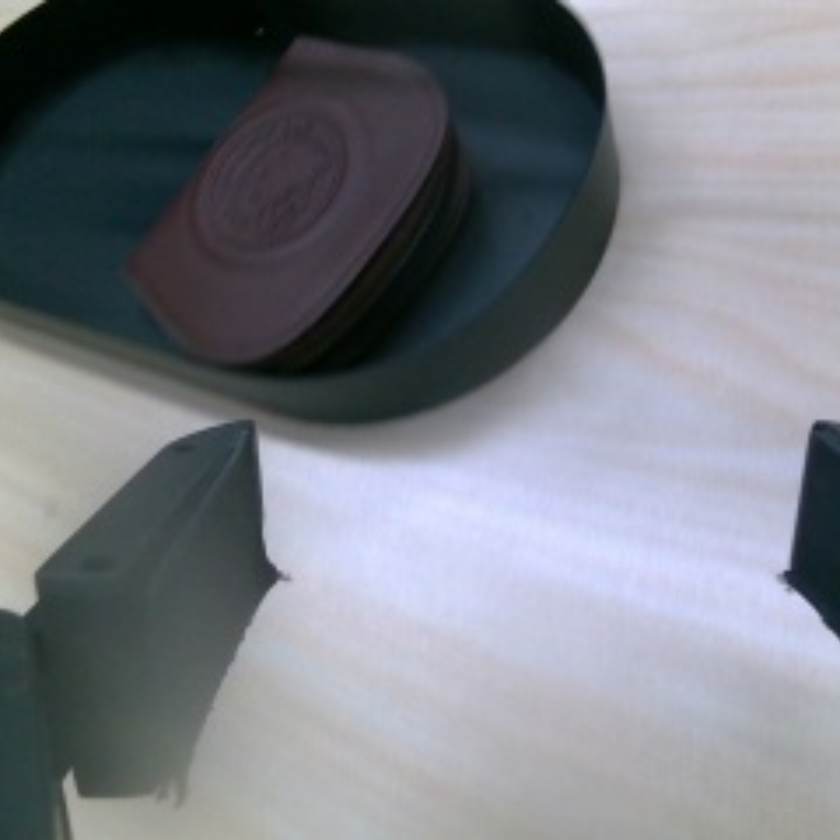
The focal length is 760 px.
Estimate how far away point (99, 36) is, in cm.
33.6
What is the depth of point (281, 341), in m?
0.20
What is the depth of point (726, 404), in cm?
18.7
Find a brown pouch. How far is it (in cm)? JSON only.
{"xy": [285, 257], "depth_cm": 21.4}
